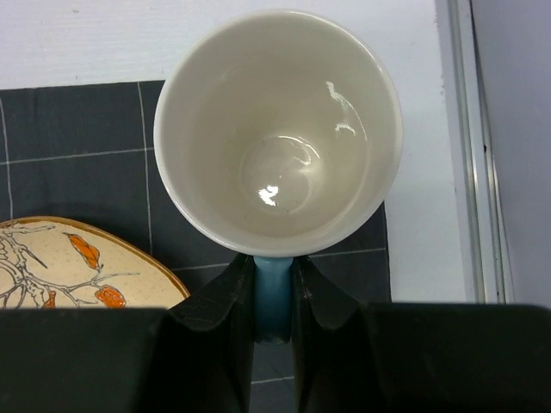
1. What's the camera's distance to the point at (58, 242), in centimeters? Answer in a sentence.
The camera sees the point at (58, 242) at a depth of 22.6 centimeters.
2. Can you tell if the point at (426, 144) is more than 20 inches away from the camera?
Nope.
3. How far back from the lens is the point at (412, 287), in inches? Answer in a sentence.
Seen from the camera, the point at (412, 287) lies at a depth of 9.9 inches.
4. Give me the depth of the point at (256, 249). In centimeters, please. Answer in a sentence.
Measured from the camera, the point at (256, 249) is 11.0 centimeters away.
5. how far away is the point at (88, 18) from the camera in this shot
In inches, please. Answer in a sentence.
Looking through the camera, the point at (88, 18) is about 9.6 inches away.
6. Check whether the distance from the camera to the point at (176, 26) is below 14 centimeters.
Nope.
